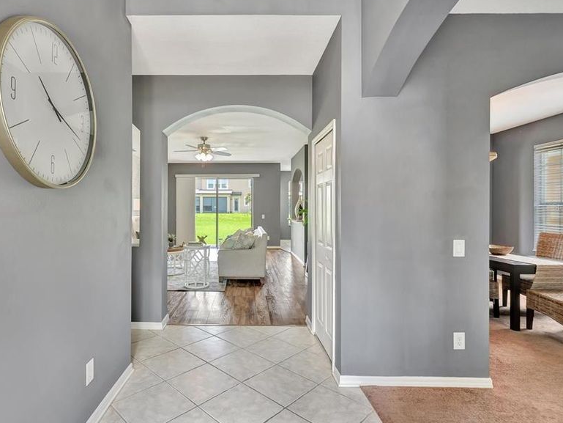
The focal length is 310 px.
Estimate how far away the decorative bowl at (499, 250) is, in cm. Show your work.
Edge pixels: (488, 248), (513, 250)
True size ≈ 29.6 cm
Size in pixels = √((513 - 488)² + (250 - 248)²) = 25 px
Depth = focal length · true size / size in pixels = 310 · 29.6 / 25 = 367.0 cm
